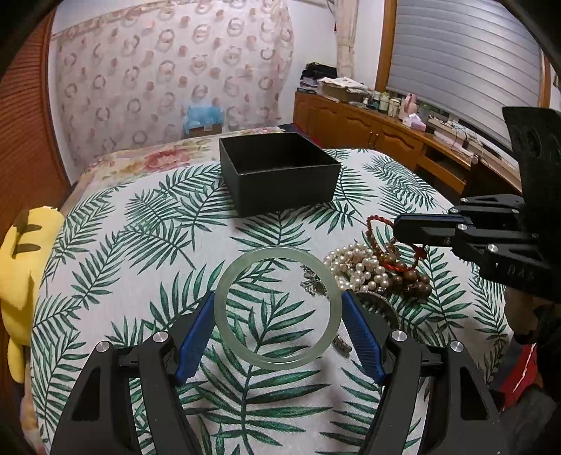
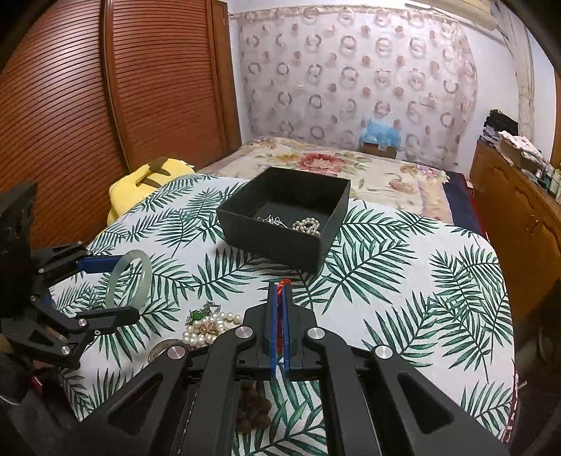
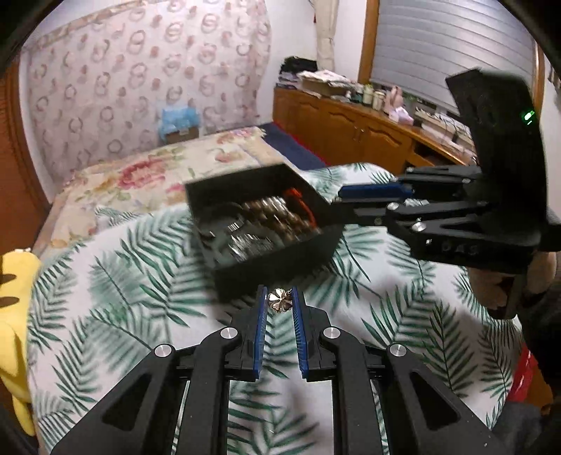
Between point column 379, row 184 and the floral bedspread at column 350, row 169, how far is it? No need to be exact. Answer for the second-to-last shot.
approx 8 inches
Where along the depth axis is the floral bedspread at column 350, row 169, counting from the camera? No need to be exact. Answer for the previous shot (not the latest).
Its depth is about 43 inches.
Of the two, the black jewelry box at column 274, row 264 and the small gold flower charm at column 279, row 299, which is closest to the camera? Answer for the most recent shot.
Looks like the small gold flower charm.
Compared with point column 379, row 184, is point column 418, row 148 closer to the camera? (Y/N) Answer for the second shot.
N
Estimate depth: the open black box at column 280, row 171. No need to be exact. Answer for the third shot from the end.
About 9 inches.
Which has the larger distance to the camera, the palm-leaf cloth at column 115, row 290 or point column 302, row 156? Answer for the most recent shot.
I think point column 302, row 156.
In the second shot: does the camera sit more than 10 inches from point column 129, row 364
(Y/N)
N
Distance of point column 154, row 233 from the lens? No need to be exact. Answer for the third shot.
Approximately 9 inches.
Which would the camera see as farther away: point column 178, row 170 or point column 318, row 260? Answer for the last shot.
I'd go with point column 178, row 170.
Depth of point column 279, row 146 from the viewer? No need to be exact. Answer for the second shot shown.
Somewhere near 53 inches.
